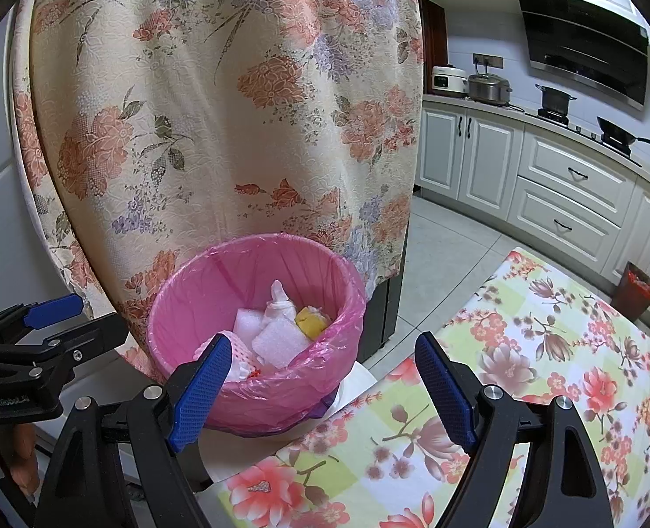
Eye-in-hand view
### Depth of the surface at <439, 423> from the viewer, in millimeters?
216

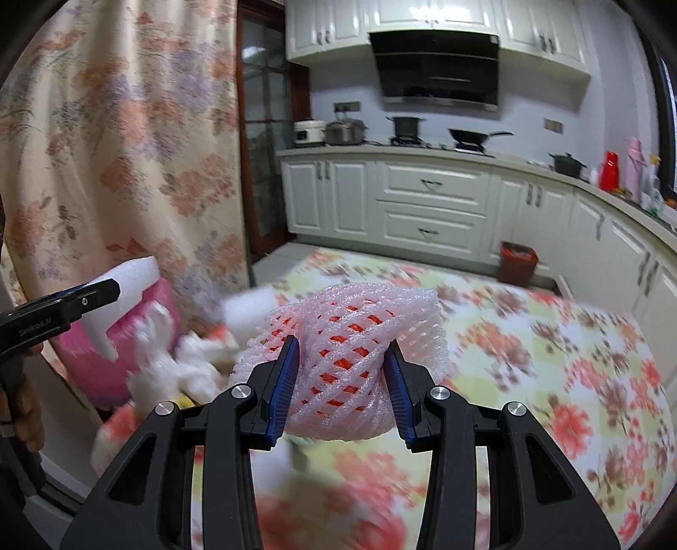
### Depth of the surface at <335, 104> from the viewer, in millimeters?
1927

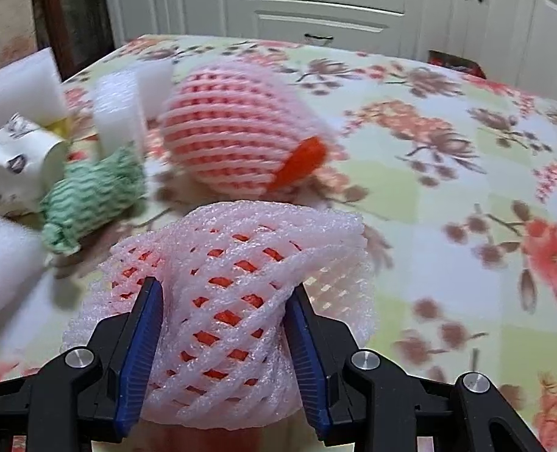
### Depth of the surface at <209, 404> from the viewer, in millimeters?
89

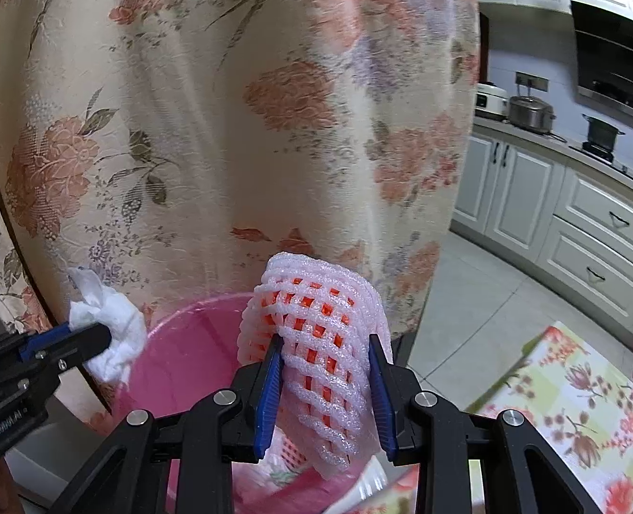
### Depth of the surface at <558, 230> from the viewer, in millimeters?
1133

